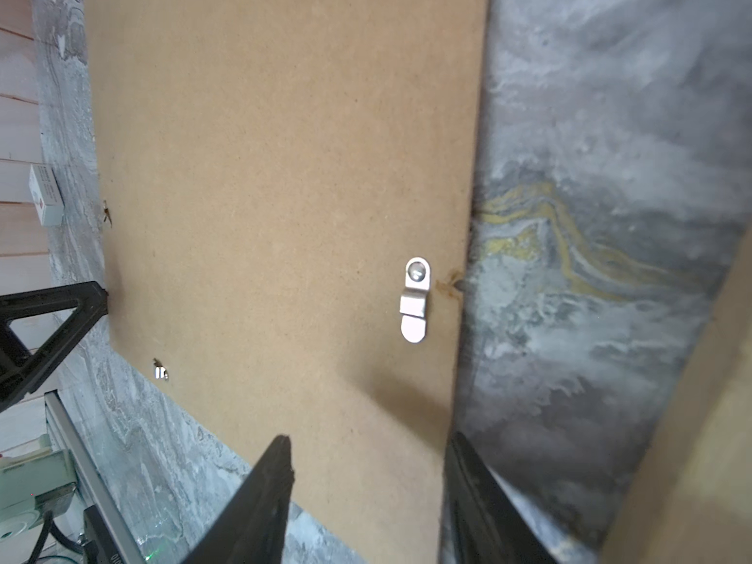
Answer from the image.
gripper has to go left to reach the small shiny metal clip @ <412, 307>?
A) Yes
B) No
B
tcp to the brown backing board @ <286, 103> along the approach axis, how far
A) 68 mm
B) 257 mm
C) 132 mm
A
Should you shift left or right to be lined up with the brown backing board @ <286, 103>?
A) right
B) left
B
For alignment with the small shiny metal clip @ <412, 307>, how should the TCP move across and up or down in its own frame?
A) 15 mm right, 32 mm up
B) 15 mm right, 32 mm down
A
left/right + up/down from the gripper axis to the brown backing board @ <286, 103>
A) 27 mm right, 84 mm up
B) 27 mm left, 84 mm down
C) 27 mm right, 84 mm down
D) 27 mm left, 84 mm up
D
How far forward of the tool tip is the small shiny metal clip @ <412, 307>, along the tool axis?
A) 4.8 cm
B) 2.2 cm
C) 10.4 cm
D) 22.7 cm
B
